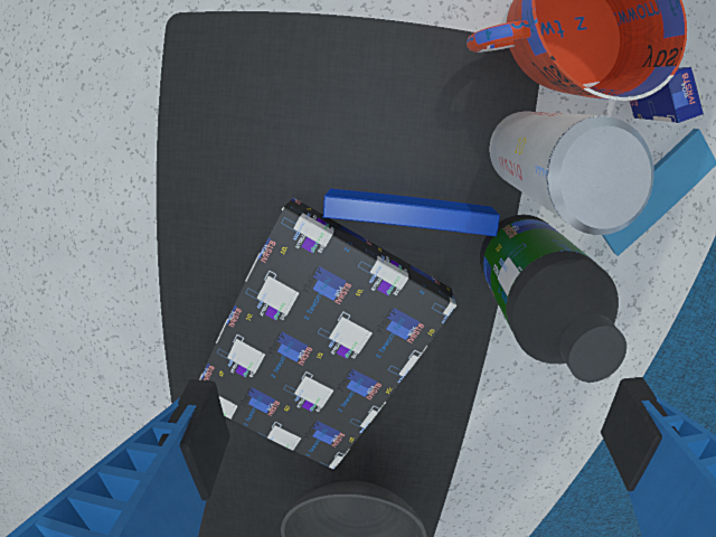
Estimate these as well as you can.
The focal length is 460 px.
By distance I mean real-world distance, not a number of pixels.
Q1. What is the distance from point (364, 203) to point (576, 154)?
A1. 0.148 metres

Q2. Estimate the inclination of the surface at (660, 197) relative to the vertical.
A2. 90°

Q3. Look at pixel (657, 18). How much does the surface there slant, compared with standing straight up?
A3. 3°

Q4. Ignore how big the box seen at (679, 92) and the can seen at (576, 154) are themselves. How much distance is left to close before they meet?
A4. 0.064 metres

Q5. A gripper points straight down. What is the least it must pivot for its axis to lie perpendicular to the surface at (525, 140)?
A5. 90°

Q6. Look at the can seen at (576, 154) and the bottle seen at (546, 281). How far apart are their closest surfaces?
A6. 0.021 metres

